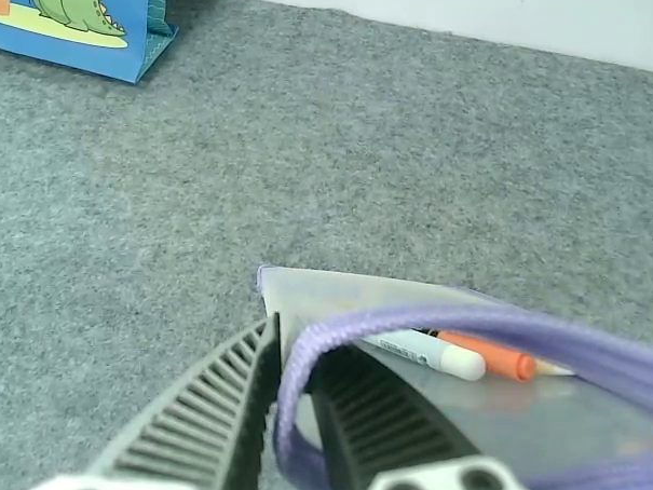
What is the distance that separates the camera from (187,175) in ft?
1.136

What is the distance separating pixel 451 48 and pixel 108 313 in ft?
1.173

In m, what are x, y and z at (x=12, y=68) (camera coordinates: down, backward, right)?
(-0.142, -0.391, -0.253)

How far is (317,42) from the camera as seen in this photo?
0.432m

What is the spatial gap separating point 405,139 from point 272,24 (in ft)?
0.566

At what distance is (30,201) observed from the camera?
12.84 inches

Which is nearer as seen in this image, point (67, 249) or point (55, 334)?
point (55, 334)

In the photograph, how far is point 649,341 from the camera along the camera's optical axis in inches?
11.87

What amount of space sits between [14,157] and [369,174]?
254mm

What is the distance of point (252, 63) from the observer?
0.413 meters

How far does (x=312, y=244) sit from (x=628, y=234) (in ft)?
0.725

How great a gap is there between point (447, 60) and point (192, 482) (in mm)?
423

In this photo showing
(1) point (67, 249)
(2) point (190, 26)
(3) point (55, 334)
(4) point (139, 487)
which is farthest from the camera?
(2) point (190, 26)

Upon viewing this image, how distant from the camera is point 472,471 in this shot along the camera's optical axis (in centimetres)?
7.7

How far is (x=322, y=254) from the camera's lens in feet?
1.047

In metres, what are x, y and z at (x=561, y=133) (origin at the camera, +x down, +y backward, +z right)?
(-0.089, -0.392, 0.187)

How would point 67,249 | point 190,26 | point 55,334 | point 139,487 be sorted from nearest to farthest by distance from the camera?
1. point 139,487
2. point 55,334
3. point 67,249
4. point 190,26

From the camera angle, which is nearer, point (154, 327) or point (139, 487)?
point (139, 487)

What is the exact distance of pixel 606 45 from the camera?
0.439 m

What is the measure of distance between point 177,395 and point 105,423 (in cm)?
19.0

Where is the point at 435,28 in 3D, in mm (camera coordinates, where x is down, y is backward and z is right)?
(-200, -456, 101)

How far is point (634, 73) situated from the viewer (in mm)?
436

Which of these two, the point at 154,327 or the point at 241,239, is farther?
the point at 241,239
